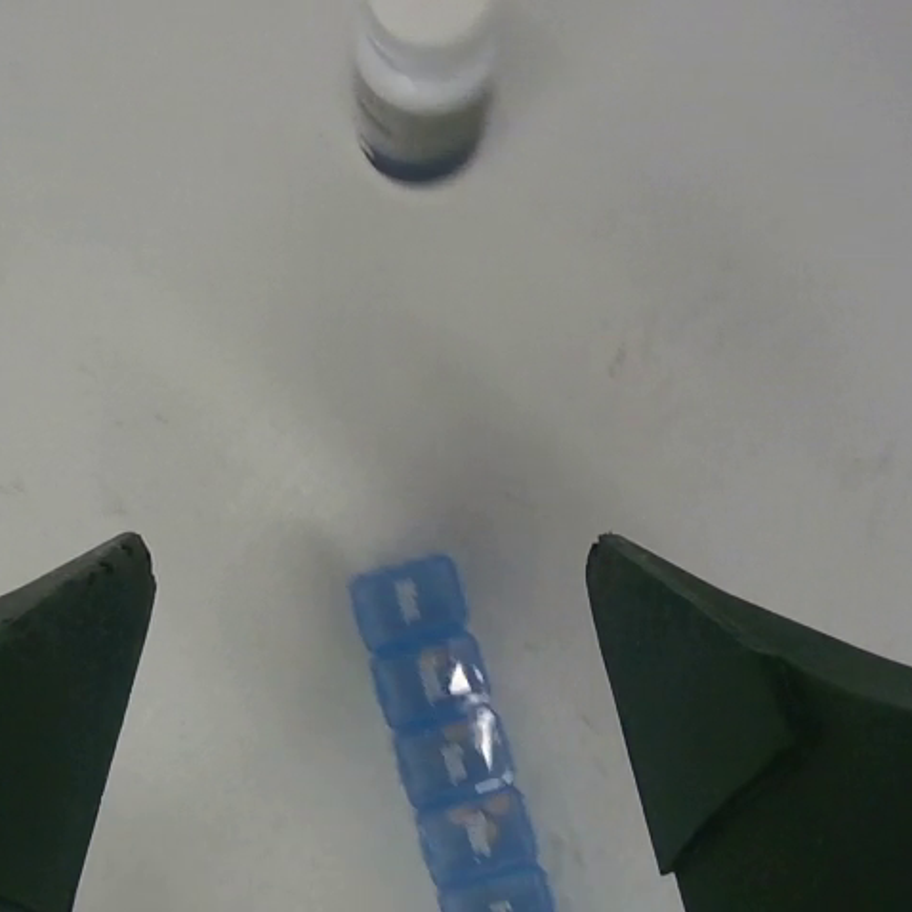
Prompt: Which side of the fingers is the white bottle on, and how far over?
Response: About 15 mm to the right.

Prompt: How far must the jaws travel forward to reach the level of the white bottle?
Response: 156 mm forward.

